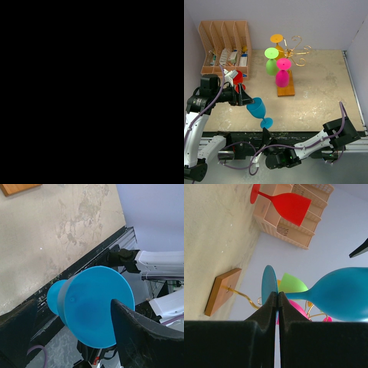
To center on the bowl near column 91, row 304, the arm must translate right.
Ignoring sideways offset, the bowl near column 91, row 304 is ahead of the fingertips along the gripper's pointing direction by 0.02 m.
